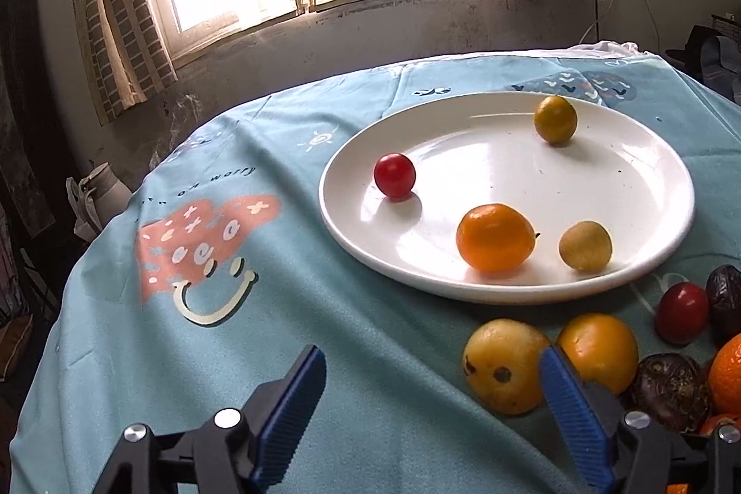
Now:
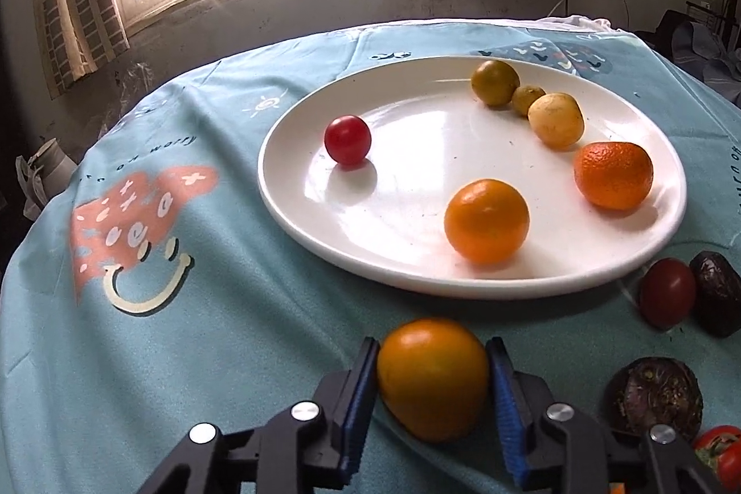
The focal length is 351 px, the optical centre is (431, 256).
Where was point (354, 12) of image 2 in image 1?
[394, 45]
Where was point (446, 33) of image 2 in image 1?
[482, 67]
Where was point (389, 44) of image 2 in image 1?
[430, 79]
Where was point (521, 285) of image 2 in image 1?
[542, 290]
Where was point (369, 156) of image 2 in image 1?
[414, 189]
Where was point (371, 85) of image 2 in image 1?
[416, 122]
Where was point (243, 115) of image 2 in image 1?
[299, 149]
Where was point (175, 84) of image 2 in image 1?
[228, 117]
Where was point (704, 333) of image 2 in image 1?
[714, 334]
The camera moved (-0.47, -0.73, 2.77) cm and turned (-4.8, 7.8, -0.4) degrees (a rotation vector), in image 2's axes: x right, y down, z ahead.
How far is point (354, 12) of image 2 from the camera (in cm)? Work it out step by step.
Same point in image 1: (394, 45)
Lens distortion: too large to triangulate
Depth by eye ≈ 80.6 cm
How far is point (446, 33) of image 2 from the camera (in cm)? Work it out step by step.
Same point in image 1: (482, 67)
Lens distortion: too large to triangulate
Depth by eye ≈ 43.1 cm
